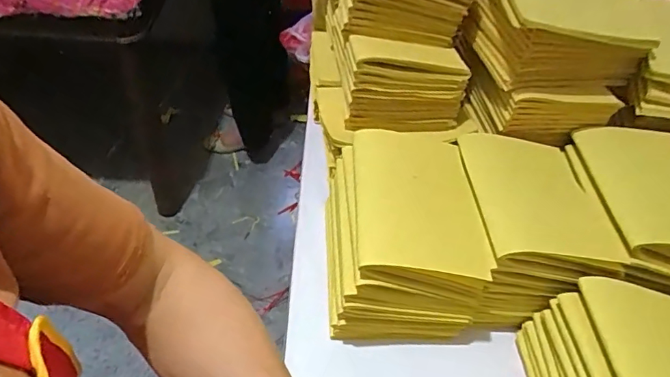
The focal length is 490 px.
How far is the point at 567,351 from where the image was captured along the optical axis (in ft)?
1.27

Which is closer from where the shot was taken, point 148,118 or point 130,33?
point 130,33

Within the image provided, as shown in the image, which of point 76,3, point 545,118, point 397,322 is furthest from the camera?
point 76,3

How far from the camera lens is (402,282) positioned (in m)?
0.39

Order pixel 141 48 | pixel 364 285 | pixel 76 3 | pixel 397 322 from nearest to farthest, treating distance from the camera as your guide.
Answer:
pixel 364 285 → pixel 397 322 → pixel 76 3 → pixel 141 48

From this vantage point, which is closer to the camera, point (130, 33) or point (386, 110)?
point (386, 110)

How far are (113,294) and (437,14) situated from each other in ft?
1.32

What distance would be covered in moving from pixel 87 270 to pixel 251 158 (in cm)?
163.7

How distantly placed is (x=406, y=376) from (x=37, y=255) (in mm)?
319

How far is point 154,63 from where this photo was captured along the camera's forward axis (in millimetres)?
1830

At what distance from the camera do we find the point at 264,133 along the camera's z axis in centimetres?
186.1

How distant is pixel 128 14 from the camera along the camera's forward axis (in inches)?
42.61

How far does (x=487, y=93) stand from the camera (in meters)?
0.53

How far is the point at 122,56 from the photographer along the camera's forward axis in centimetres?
178.1

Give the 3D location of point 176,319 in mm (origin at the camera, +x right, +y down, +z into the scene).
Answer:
(-96, 80, 297)

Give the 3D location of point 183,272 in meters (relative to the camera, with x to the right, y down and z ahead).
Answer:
(-0.097, 0.054, 0.314)

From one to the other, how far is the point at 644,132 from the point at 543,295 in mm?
229

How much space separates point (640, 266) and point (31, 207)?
0.45m

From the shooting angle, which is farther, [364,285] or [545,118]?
[545,118]

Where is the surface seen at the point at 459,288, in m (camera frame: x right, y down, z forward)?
(0.102, 0.082, 0.400)

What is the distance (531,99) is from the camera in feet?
1.59

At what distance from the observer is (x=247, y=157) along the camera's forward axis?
1.88 m

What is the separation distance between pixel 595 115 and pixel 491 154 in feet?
0.39
